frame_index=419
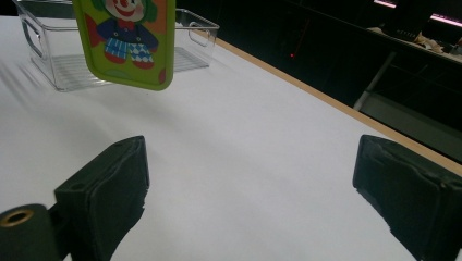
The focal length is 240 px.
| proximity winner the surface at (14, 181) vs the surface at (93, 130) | The surface at (14, 181) |
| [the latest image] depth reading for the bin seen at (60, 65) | 27 cm |
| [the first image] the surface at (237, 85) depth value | 41 cm |
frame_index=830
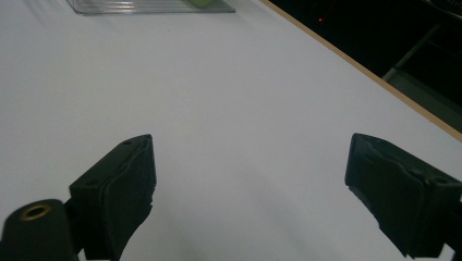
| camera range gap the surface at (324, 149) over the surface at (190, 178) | 7 cm |
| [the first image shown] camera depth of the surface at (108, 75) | 21 cm |
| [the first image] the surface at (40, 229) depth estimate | 5 cm |
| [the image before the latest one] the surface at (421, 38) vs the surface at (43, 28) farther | The surface at (421, 38) |
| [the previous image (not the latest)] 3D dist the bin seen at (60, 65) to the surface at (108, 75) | 11 cm |
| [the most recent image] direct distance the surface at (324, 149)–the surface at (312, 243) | 10 cm |
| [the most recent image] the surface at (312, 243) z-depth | 16 cm |
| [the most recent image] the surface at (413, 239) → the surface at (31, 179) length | 18 cm |
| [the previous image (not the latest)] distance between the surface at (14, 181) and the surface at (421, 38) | 140 cm |
